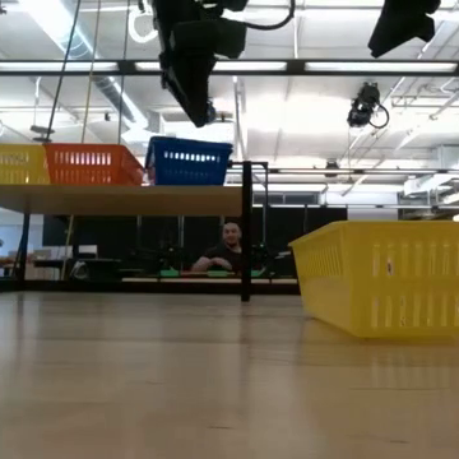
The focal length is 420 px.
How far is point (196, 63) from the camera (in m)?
0.496
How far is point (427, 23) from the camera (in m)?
0.612
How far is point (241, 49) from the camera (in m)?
0.552
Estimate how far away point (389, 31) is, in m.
0.547
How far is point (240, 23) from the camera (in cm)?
53.4
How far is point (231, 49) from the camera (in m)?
0.554
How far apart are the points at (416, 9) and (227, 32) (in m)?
0.242
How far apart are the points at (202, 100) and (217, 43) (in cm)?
7.0
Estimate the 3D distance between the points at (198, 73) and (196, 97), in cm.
3.0
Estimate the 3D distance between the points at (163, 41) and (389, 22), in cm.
29.4
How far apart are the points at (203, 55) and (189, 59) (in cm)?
1.8
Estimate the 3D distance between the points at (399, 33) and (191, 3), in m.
0.288
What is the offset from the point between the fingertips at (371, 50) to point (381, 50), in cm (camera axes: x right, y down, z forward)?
1.6, -0.2, 0.5
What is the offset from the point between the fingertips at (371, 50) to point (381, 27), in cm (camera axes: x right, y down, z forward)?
0.6, -1.9, -2.7
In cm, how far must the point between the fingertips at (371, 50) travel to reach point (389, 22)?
4.2
